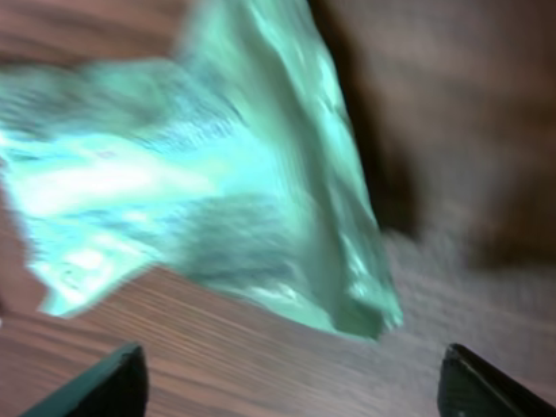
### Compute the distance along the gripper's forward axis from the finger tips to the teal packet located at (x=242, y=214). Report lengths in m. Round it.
0.01 metres.

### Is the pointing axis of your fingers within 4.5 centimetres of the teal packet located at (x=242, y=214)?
Yes.

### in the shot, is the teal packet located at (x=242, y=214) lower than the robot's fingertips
No.

